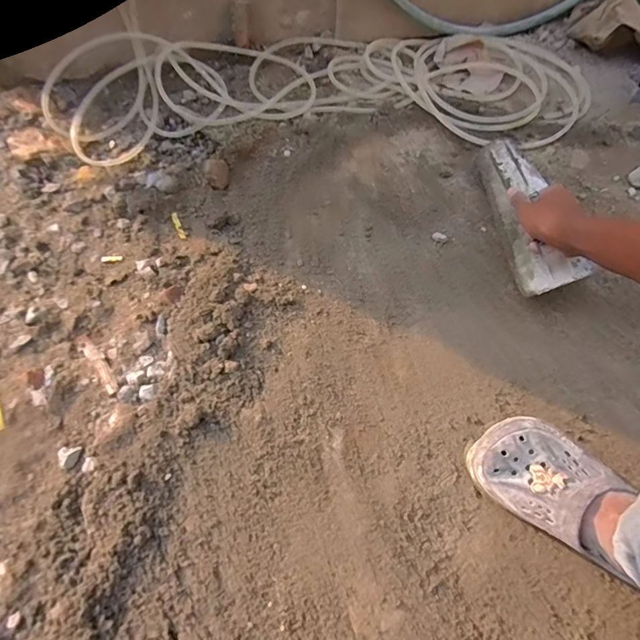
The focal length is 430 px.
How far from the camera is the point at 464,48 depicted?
874 millimetres

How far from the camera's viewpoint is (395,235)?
698mm

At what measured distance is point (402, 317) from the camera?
2.065 feet

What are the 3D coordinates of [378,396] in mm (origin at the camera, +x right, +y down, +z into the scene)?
(80, 103, 578)

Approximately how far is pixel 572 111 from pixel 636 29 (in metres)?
0.199

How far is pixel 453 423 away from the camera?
56.0 centimetres

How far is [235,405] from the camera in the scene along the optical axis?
57.0 centimetres

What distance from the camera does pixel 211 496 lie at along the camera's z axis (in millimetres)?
521

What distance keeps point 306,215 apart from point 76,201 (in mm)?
405

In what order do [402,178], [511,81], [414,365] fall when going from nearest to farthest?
[414,365] < [402,178] < [511,81]

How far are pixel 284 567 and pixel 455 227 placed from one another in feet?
1.820

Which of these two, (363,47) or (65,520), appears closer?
(65,520)

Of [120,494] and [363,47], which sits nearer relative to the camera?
[120,494]

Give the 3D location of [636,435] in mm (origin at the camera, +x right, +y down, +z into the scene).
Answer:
(410, 149, 552)

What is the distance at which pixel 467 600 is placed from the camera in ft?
1.539

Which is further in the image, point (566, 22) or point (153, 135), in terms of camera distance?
point (566, 22)

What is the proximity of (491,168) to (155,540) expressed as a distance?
28.43 inches

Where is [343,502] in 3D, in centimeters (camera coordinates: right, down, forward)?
(2.9, 22.0, 51.5)

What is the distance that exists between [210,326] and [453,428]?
0.360m

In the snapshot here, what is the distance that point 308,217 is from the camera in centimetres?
72.1

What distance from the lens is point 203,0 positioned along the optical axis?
31.12 inches

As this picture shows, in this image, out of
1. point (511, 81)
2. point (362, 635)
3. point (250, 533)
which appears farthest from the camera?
point (511, 81)

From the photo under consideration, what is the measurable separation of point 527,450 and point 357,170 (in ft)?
1.739
